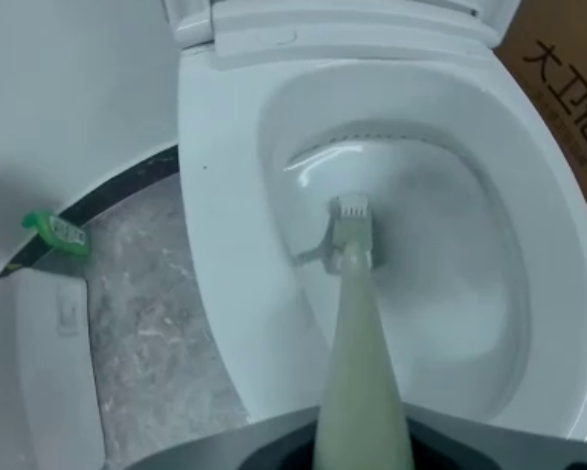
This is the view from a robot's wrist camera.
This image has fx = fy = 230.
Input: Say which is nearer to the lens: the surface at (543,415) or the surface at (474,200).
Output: the surface at (543,415)
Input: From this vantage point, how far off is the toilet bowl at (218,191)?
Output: approx. 149 mm
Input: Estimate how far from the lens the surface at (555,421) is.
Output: approx. 63 mm
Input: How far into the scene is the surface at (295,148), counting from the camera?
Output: approx. 271 mm
